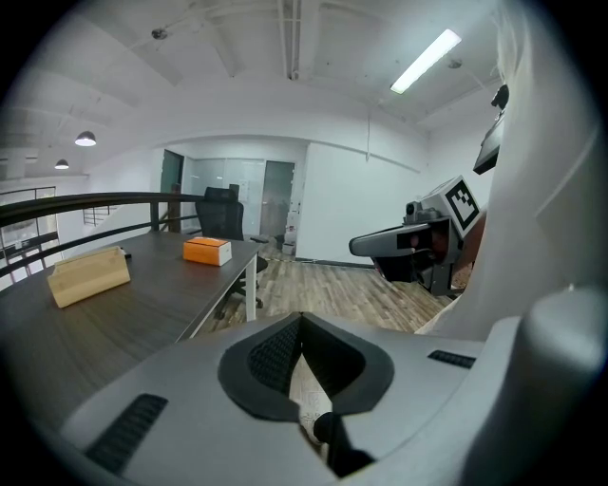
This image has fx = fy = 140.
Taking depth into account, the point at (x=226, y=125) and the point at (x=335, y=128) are 1.90 metres apart.
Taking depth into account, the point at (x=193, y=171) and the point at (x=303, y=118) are 3.88 metres apart.
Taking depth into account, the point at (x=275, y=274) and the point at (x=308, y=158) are 1.94 metres apart.
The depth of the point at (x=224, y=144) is 3.28 metres.
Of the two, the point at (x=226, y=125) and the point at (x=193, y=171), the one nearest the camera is the point at (x=226, y=125).
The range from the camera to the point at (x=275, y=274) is 2.05 metres.
